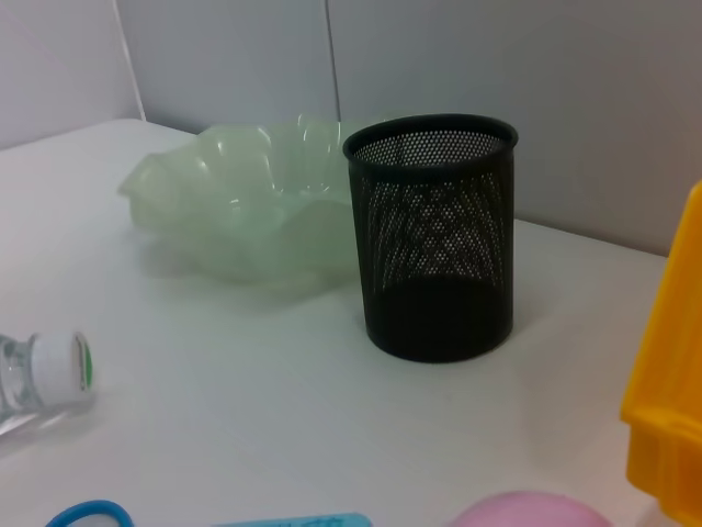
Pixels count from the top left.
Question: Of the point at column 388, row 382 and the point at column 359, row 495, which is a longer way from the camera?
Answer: the point at column 388, row 382

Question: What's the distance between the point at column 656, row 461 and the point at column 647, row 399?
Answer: 22 millimeters

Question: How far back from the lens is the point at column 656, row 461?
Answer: 202 millimeters

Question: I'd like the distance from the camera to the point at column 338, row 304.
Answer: 395 millimeters

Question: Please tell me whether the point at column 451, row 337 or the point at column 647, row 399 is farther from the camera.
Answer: the point at column 451, row 337

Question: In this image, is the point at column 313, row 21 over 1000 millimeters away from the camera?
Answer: nope

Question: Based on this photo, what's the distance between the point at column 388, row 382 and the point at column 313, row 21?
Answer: 346 millimeters

